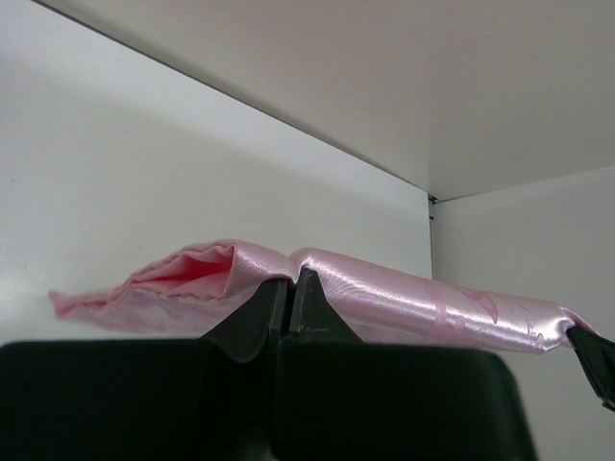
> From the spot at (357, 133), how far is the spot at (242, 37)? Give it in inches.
about 12.8 inches
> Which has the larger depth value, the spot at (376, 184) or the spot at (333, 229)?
the spot at (376, 184)
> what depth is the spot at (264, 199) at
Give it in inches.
about 27.4 inches
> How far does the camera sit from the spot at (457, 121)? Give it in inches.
about 28.1 inches
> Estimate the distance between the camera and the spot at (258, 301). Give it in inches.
about 4.1 inches
